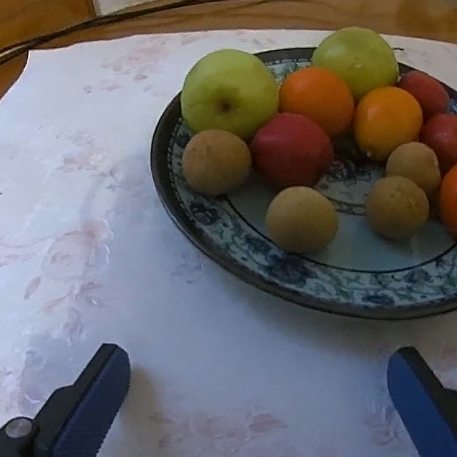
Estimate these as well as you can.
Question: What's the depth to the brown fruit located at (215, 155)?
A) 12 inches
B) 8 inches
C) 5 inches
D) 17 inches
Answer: C)

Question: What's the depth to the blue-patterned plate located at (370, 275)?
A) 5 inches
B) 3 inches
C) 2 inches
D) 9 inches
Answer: A)

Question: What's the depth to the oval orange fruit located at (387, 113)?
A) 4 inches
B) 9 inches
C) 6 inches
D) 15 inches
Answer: C)

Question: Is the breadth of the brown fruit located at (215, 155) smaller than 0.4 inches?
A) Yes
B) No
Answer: B)

